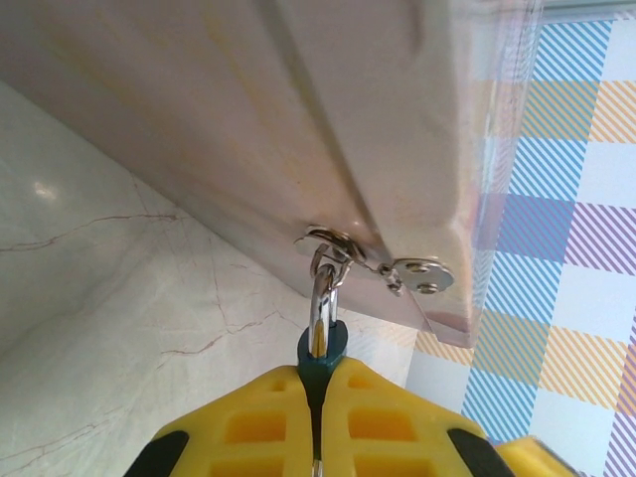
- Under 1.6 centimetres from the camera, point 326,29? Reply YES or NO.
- NO
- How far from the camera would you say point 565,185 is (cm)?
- Looks like 55.2 centimetres.
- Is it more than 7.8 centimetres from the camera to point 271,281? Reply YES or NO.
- YES
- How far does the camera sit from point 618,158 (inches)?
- The camera is 20.8 inches from point 618,158.
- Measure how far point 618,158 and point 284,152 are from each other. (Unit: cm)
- That's roughly 64.0 centimetres.
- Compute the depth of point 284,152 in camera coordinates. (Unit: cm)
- 5.9 centimetres from the camera.
